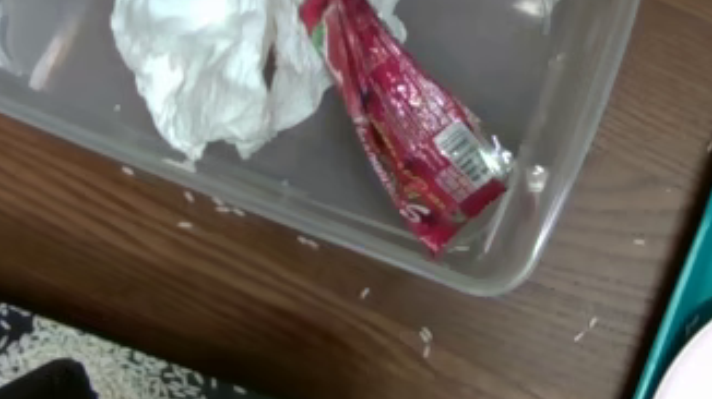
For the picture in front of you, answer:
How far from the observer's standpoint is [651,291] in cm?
34.4

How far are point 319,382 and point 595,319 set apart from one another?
0.14 metres

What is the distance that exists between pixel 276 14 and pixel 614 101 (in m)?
0.18

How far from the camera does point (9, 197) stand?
0.39m

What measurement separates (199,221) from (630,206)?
0.719 feet

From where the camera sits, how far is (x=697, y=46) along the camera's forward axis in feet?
1.16

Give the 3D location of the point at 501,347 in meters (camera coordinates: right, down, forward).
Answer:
(0.072, 0.073, 0.350)

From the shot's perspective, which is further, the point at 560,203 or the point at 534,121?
the point at 534,121

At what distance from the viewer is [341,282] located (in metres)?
0.36

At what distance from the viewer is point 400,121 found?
1.091ft

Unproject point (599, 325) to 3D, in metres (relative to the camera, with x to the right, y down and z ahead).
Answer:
(0.121, 0.063, 0.346)

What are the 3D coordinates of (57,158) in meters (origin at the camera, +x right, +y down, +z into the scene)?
(-0.152, -0.022, 0.384)

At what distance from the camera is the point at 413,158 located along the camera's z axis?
336mm

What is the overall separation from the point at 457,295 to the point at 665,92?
152 millimetres

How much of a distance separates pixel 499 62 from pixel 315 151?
0.347 ft

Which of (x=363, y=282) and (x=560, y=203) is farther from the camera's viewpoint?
(x=363, y=282)

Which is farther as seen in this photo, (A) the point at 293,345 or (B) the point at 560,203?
(A) the point at 293,345

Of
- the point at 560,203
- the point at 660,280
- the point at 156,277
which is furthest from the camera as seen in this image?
the point at 156,277

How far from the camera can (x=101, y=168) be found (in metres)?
0.38

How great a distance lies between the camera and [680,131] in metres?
0.35

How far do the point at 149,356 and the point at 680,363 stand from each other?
255mm

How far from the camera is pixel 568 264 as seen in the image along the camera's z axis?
1.149ft

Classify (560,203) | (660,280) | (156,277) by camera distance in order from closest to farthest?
(560,203) < (660,280) < (156,277)
